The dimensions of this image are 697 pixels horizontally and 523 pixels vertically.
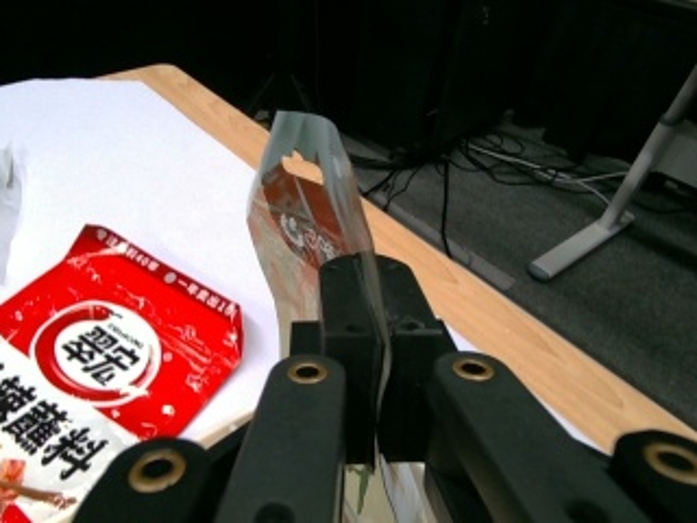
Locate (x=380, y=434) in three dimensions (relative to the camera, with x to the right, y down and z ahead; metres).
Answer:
(0.005, 0.029, 0.081)

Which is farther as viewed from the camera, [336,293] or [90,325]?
[90,325]

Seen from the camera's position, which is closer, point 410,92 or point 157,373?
point 157,373

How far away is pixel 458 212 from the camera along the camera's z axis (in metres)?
1.585

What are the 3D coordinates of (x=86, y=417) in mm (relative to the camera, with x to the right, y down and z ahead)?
(-147, 87, 254)

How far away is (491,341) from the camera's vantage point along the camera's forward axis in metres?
0.351

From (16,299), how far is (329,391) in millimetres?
322

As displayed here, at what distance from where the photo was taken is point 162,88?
60.3 centimetres

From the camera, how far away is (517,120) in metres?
2.084

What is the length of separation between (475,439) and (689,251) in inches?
72.25

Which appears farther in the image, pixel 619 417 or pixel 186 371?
pixel 619 417

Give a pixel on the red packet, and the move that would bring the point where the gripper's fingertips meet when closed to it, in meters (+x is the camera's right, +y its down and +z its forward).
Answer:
(57,393), offset (-0.170, 0.070, 0.149)

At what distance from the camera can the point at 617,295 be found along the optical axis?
1376mm

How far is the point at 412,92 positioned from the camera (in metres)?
1.550

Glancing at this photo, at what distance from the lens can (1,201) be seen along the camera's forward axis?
37.4 centimetres

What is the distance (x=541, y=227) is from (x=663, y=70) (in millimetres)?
667

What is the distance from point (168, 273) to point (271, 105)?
1.387 metres

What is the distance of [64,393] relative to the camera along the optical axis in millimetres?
262
